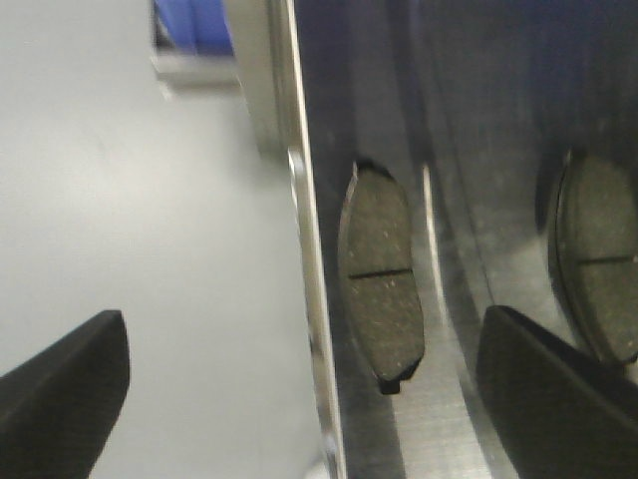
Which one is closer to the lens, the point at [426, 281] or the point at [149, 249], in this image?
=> point at [426, 281]
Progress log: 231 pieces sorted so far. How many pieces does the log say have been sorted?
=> The log says 231 pieces have been sorted.
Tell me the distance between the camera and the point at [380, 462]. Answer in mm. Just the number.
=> 228
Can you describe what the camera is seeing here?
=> The view shows a plain pale grey surface on the left and a darker, shiny grey area on the right, with a light raised edge running between them. Two flat, dark pieces with pointed or rounded ends lie on the darker side, and a bit of blue shows at the top. Dark, blurry rounded shapes stick in at the lower left and lower right.
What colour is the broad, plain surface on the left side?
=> It is pale grey.
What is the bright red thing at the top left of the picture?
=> The thing at the top left is blue, not red.
